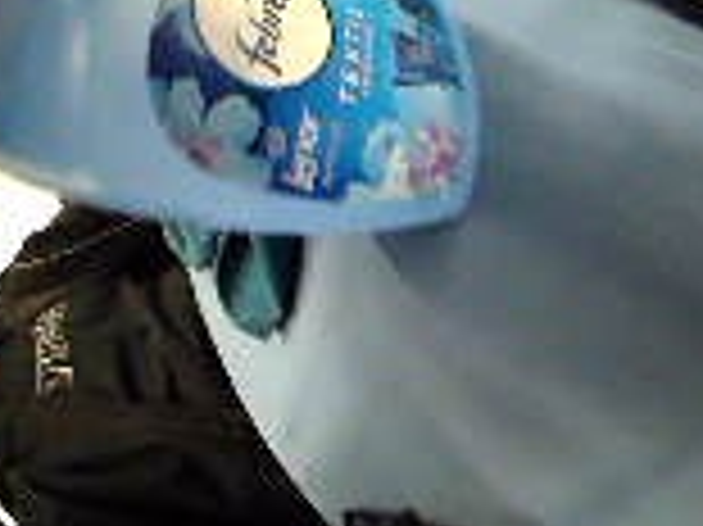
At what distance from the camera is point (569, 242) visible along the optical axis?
0.085 m

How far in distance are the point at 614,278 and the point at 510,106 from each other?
61 millimetres

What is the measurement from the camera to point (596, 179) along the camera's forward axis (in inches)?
3.03

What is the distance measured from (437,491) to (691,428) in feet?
0.318

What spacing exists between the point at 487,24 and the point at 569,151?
56 mm

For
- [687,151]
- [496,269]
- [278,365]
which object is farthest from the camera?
[278,365]

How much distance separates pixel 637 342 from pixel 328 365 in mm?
132

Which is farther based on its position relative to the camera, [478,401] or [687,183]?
[478,401]

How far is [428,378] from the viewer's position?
0.417ft

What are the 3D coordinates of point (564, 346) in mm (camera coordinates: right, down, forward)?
(57, 26, 87)

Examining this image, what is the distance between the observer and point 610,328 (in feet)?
0.253

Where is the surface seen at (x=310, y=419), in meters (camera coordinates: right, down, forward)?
(-0.024, 0.084, 0.189)

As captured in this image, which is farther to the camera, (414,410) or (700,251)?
(414,410)

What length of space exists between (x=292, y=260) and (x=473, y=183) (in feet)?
0.359

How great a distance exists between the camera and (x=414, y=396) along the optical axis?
13.3 cm

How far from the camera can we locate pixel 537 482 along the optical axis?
96 millimetres

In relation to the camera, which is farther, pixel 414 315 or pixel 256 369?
pixel 256 369

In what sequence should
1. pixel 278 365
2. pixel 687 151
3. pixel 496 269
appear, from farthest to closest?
pixel 278 365, pixel 496 269, pixel 687 151

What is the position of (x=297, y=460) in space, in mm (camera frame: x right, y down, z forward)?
(-36, 116, 201)

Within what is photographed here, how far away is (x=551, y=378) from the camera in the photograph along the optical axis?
91mm

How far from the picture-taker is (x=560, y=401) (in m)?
0.089

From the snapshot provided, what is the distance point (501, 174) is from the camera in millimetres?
97

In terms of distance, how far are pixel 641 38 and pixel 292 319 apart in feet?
0.624
